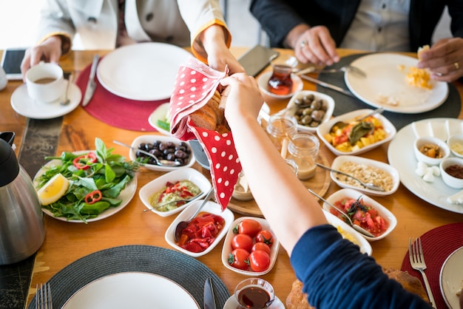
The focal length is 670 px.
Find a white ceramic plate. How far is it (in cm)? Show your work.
Pixel: (105, 214)
Edges: (34, 182), (129, 201)
Apparent span = √((129 - 34)² + (201 - 182)²) = 97 px
Physical span ≈ 20.4 cm
Distance = focal length × physical span / apparent span = 670 × 20.4 / 97 = 140.9 cm
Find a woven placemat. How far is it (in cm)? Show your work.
Pixel: (392, 117)
Edges: (316, 86), (458, 114)
Apparent span = √((458 - 316)² + (114 - 86)²) = 145 px
Physical span ≈ 36.4 cm
Distance = focal length × physical span / apparent span = 670 × 36.4 / 145 = 168.2 cm
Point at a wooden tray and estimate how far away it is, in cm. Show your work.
Pixel: (311, 183)
Edges: (232, 211), (329, 174)
Apparent span = √((329 - 232)² + (211 - 174)²) = 104 px
Physical span ≈ 22.5 cm
Distance = focal length × physical span / apparent span = 670 × 22.5 / 104 = 145.0 cm
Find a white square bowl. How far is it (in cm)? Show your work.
Pixel: (350, 118)
Edges: (316, 133), (395, 128)
Apparent span = √((395 - 316)² + (133 - 128)²) = 79 px
Physical span ≈ 18.6 cm
Distance = focal length × physical span / apparent span = 670 × 18.6 / 79 = 157.7 cm
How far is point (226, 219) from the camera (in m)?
1.359
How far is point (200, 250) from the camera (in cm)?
130.5
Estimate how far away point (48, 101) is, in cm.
158.9
